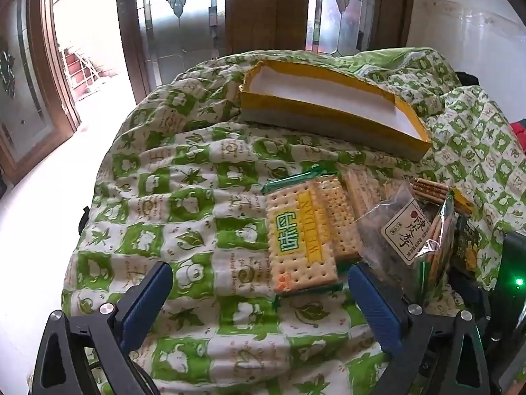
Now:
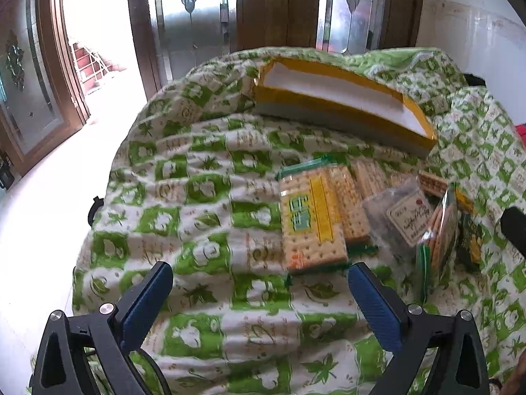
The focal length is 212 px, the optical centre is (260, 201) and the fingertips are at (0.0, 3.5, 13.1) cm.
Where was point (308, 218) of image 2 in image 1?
[296, 237]
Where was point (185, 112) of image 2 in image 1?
[169, 121]
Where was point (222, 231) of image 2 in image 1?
[206, 251]
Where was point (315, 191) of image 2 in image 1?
[303, 208]
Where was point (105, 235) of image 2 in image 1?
[89, 255]
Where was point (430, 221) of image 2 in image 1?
[428, 234]
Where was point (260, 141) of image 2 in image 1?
[245, 151]
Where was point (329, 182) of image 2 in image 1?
[318, 197]
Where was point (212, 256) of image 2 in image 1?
[195, 279]
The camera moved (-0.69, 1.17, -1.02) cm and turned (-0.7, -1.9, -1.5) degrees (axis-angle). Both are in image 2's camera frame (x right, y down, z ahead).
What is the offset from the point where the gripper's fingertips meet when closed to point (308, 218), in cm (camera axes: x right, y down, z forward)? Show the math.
Match in image 1: (296, 237)
Lens distortion: small
Corrected for the turn = (296, 237) rotated by (0.7, 1.9, 1.5) degrees = (302, 236)
Disparity in y = 236 − 218 = 18 px
Pixels from centre = 236 − 201 = 35 px
Depth = (focal length × move down − pixels from centre × move ahead) ÷ disparity = (212 × 1.17 − 35 × (-1.02)) ÷ 18 = (248.04 − (-35.7)) ÷ 18 = 283.74 ÷ 18 = 15.8 cm
Right of the camera = (x − centre x) × depth ÷ focal length = (308 − 260) × 15.8 ÷ 212 = 3.6 cm
Down from the camera = (y − centre y) × depth ÷ focal length = (218 − 201) × 15.8 ÷ 212 = 1.3 cm
Offset = (right, down, depth) − fingertips = (3.6, 1.3, 15.8) − (0.0, 3.5, 13.1) = (3.6, -2.2, 2.7) cm
Would the fingertips close on that exact spot? no
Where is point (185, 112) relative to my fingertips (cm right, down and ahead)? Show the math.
Match in image 1: (169, 121)
Lens distortion: too large to triangulate
Estimated depth ≈ 27.0 cm
Right of the camera ≈ -10.7 cm
Down from the camera ≈ -12.7 cm
Offset = (right, down, depth) − fingertips = (-10.7, -12.7, 27.0) − (0.0, 3.5, 13.1) = (-10.7, -16.2, 13.9) cm
Would the fingertips close on that exact spot? no
